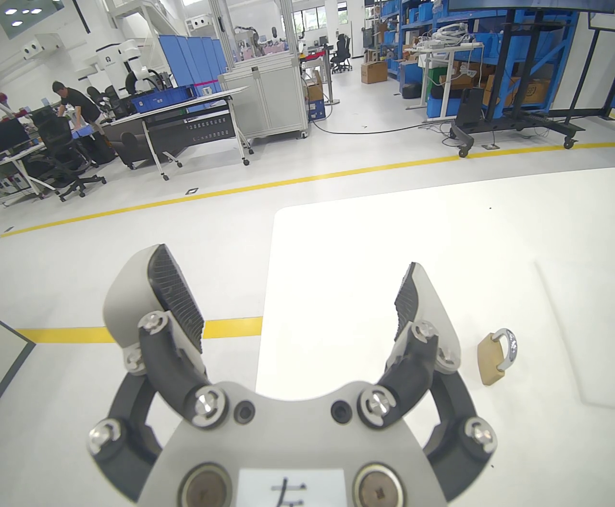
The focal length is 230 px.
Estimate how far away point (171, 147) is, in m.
2.70
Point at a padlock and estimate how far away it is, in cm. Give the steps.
Pixel: (494, 365)
Opposite edges: (497, 331), (497, 380)
Size in the image = 380 − 331 = 49 px
Physical size ≈ 4.7 cm
Depth = focal length × physical size / size in the image = 230 × 4.7 / 49 = 22.1 cm
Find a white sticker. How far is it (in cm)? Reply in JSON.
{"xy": [261, 486], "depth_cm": 4.8}
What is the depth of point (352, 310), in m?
0.31
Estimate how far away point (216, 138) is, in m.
2.68
